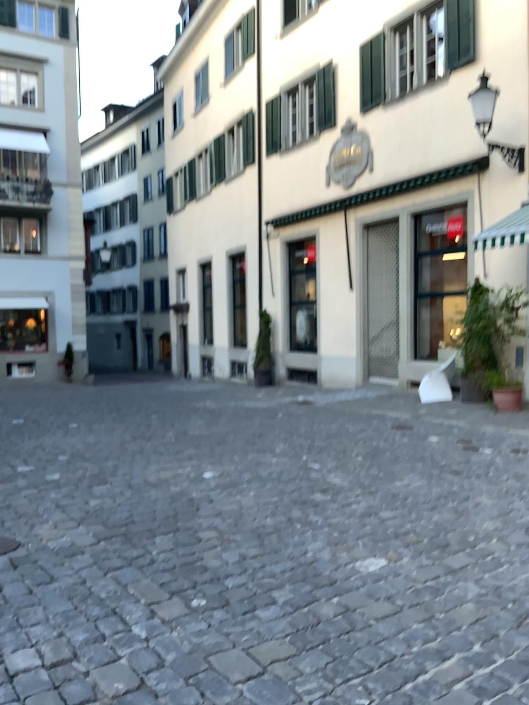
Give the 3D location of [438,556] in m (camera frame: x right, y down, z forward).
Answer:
(0.97, 1.18, 3.30)

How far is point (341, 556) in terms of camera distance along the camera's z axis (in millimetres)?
3293

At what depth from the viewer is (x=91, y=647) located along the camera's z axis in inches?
92.8

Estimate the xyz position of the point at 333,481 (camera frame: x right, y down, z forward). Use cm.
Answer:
(56, 110, 478)

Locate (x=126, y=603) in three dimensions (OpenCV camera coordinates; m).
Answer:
(-0.63, 1.19, 2.73)

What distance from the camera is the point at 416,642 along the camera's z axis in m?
2.43

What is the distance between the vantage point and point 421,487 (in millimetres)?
4602

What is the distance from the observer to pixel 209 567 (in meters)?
3.14

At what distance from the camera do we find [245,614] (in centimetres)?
264

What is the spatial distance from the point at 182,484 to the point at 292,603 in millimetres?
2121

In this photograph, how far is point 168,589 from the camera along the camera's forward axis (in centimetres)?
288

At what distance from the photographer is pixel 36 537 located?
11.7 feet

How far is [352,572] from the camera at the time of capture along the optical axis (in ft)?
10.1

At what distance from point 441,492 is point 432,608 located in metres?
1.84
